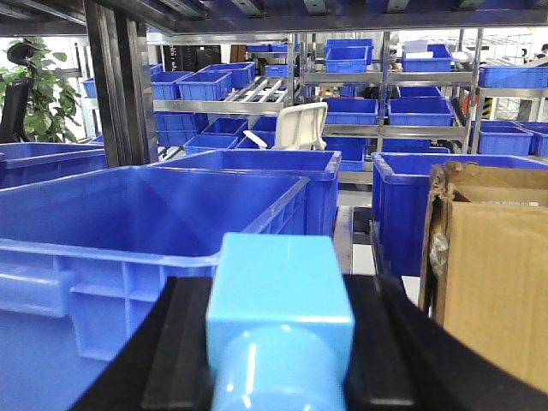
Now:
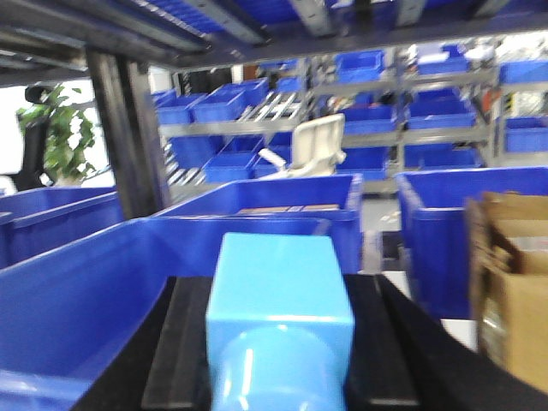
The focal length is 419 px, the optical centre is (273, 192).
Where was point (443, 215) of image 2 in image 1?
[410, 180]
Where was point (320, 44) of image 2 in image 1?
[313, 22]
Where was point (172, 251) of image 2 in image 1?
[160, 199]
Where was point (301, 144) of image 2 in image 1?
[285, 126]
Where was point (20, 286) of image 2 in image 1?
[21, 205]
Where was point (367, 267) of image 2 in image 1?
[339, 233]
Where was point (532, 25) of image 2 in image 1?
[507, 21]
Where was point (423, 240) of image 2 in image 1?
[391, 203]
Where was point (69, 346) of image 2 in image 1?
hidden
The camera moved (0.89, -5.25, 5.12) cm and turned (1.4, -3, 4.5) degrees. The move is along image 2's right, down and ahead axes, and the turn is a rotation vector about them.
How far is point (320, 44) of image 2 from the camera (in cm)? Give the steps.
In image 1: (313, 22)
Lens distortion: small
With the camera's turn undone = (313, 22) rotated by (-1.4, 3, -4.5) degrees = (322, 29)
Parallax in y = 29 − 44 = -15 px
Pixels from centre = 29 − 192 = -163 px
Depth = (focal length × move down − pixels from centre × move ahead) ÷ parallax = (419 × (-5.25) − (-163) × 5.12) ÷ (-15) = (-2199.75 − (-834.56)) ÷ (-15) = -1365.19 ÷ (-15) = 91.0 cm
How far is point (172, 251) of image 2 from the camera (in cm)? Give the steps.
In image 1: (160, 199)
Lens distortion: small
With the camera's turn undone = (160, 199) rotated by (-1.4, 3, -4.5) degrees = (184, 217)
Parallax in y = 217 − 251 = -34 px
Pixels from centre = 217 − 192 = 25 px
Depth = (focal length × move down − pixels from centre × move ahead) ÷ parallax = (419 × (-5.25) − 25 × 5.12) ÷ (-34) = (-2199.75 − 128) ÷ (-34) = -2327.75 ÷ (-34) = 68.5 cm
